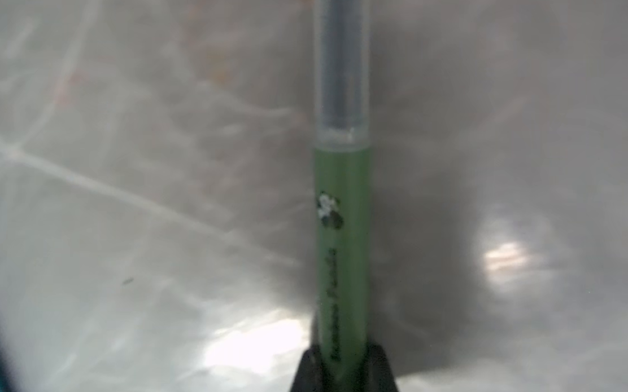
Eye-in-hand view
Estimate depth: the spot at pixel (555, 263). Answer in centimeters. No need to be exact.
Relative to the camera, the spot at pixel (555, 263) sits at a depth of 9 cm.

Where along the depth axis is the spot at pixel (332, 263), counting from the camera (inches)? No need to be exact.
From where the picture was taken, the spot at pixel (332, 263) is about 3 in away.

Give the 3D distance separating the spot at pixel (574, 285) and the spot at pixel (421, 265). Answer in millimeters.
The 3D distance between the spot at pixel (574, 285) and the spot at pixel (421, 265) comes to 35 mm.

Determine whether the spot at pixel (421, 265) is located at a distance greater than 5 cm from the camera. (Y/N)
Y

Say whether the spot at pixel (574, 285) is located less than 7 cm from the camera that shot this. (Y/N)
N

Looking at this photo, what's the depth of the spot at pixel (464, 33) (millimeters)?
Relative to the camera, the spot at pixel (464, 33) sits at a depth of 71 mm.

